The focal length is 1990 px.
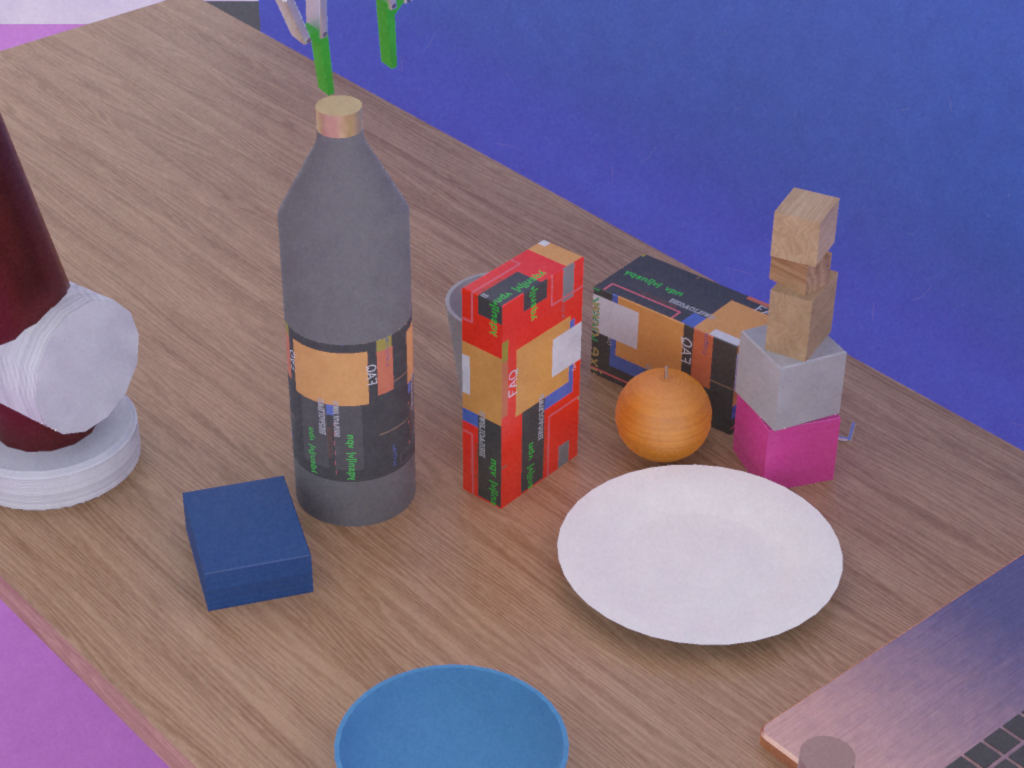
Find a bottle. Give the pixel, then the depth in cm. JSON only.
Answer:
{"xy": [348, 326], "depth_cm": 132.5}

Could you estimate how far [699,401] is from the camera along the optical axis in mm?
1457

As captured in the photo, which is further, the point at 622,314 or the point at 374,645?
the point at 622,314

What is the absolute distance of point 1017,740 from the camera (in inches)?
48.41

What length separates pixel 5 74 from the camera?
6.652 feet

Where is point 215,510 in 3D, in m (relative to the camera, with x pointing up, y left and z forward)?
(-0.088, 0.206, 1.380)

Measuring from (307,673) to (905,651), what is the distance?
391 millimetres

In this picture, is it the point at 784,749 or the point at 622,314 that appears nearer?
the point at 784,749

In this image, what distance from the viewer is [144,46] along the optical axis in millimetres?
2086

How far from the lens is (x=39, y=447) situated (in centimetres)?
143.1

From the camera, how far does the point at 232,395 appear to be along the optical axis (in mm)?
1555

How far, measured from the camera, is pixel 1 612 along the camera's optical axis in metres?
2.318

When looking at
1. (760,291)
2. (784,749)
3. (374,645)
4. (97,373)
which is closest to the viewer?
(784,749)

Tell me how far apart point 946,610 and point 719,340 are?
27.3cm

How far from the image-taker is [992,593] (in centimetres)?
134.7

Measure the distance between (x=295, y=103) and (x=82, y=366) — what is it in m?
0.649

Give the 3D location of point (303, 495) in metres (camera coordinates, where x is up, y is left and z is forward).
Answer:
(-0.080, 0.150, 1.427)

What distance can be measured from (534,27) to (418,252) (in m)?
0.310
